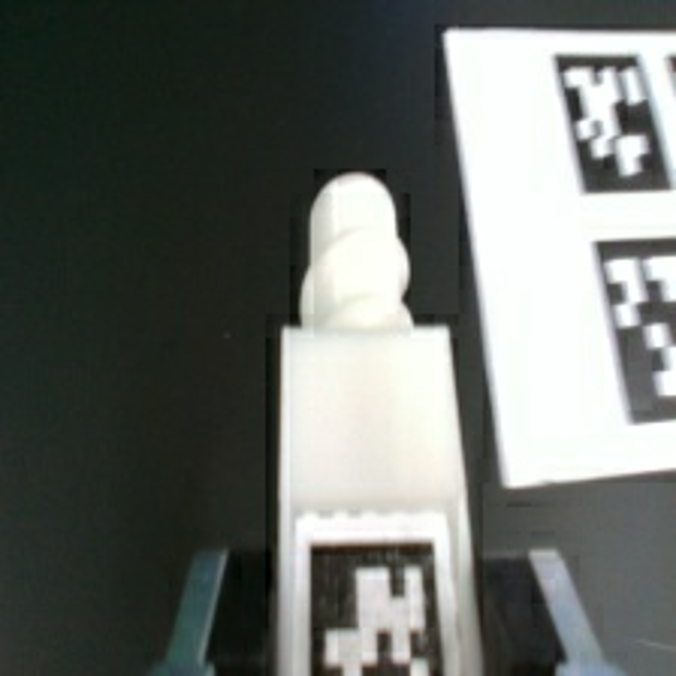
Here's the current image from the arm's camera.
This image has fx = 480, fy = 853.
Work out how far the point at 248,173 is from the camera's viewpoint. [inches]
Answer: 7.6 inches
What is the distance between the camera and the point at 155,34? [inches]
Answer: 8.3 inches
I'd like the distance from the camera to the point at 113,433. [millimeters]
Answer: 159 millimeters
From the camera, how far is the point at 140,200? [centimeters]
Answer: 18.5 centimeters
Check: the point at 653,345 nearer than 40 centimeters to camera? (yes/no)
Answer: yes
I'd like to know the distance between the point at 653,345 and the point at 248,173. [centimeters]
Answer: 16.5 centimeters
